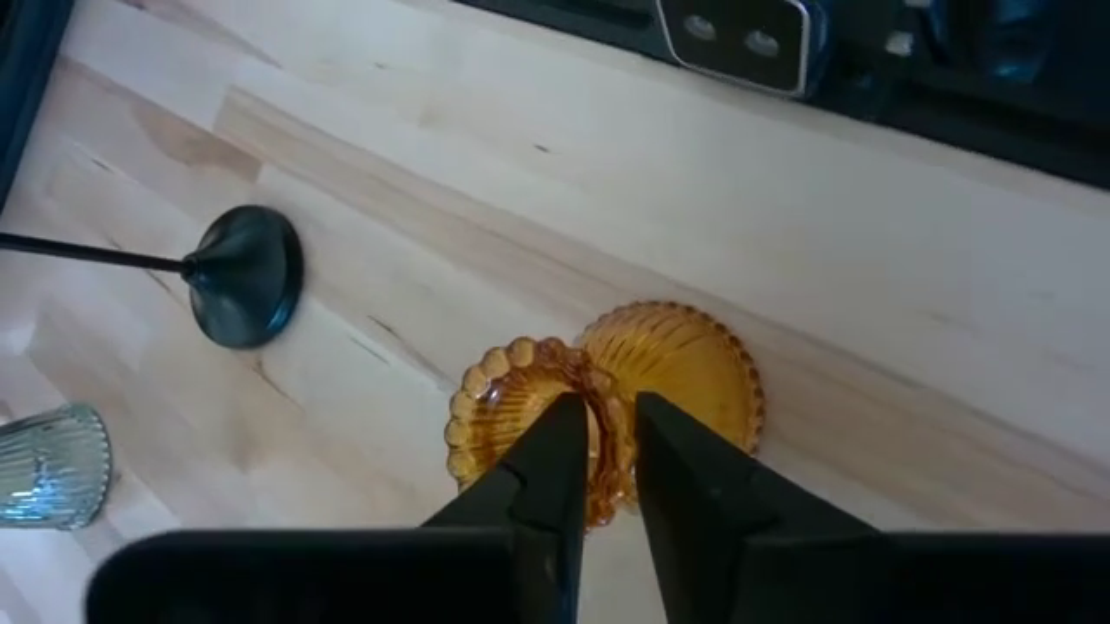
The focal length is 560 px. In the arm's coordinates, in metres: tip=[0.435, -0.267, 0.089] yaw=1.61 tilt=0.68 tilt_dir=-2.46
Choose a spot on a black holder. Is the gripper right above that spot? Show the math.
Black holder: pixel (240, 271)
Where the gripper would land: (611, 415)
Offset right in the picture ≈ -0.195 m
Offset up in the picture ≈ 0.066 m
Picture right, in the arm's axes = (cos(yaw), sin(yaw)) = (cos(1.61), sin(1.61)) = (-0.039, 0.999)
Picture up, in the arm's axes = (-sin(yaw), cos(yaw)) = (-0.999, -0.039)
Move = offset right × picture right + offset up × picture up = -0.195 × (-0.039, 0.999) + 0.066 × (-0.999, -0.039) = (-0.058, -0.197) m
Target = tip + move = (0.435, -0.267) + (-0.058, -0.197) = (0.377, -0.464) m
Length of the move = √((-0.058)² + (-0.197)²) = 0.205 m
Lined up (within 0.02 m)? 0.205 ≥ 0.02, so no
